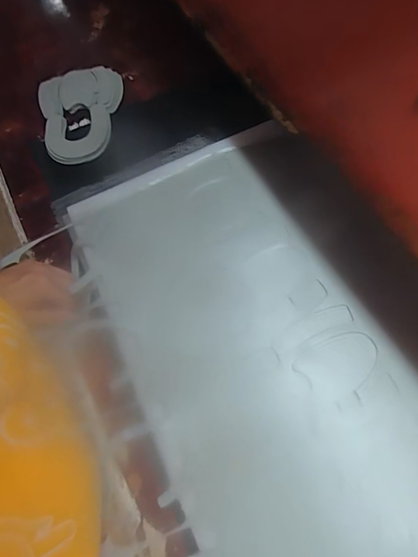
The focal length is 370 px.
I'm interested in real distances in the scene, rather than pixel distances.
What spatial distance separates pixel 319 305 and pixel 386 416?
11.7 cm

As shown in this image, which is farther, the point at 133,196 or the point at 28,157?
the point at 28,157

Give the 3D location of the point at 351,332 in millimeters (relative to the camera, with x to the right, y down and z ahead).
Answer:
(142, 54, 368)

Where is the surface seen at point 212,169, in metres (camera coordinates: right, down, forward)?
(0.005, -0.135, 0.456)

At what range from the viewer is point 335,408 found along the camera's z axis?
340 mm

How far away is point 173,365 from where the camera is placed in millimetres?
371

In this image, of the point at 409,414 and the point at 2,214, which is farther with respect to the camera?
the point at 2,214

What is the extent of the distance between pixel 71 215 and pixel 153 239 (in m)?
0.105

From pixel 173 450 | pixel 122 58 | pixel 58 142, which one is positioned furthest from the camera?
pixel 122 58

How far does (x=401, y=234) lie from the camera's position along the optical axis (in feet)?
1.088

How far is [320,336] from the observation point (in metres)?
0.369

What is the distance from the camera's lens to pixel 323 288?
0.388 m

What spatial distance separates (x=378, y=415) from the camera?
13.20 inches

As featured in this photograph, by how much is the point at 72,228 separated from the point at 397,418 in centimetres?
39.2

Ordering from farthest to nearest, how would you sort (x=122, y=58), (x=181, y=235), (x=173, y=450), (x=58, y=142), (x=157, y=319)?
(x=122, y=58) > (x=58, y=142) > (x=181, y=235) > (x=157, y=319) > (x=173, y=450)

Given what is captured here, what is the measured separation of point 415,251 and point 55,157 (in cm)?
46.2

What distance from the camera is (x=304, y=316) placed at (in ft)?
1.242

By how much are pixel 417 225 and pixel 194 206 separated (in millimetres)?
238

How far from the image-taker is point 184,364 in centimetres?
37.2

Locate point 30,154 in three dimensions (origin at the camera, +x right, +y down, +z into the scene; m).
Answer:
(-0.260, -0.180, 0.537)

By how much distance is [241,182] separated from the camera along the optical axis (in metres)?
0.446

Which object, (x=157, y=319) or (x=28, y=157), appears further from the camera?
(x=28, y=157)

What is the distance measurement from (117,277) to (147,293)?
0.129 ft
